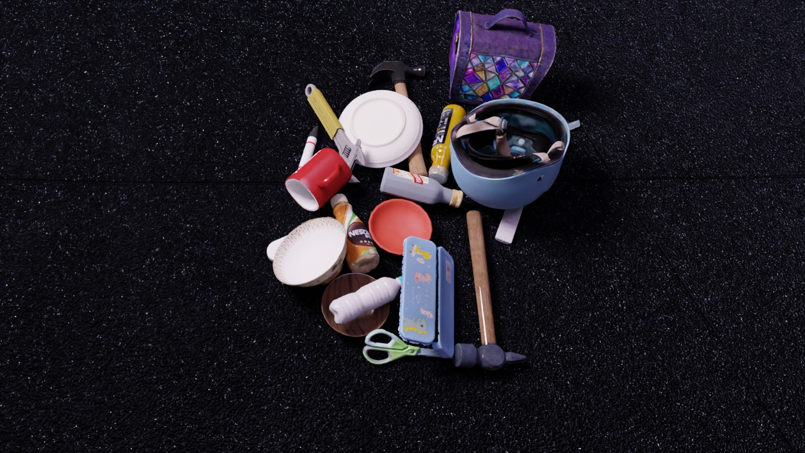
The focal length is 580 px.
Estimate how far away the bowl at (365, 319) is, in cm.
102.2
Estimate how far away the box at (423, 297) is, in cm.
101.4
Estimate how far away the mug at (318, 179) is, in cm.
109.4
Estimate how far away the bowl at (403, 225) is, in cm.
111.0
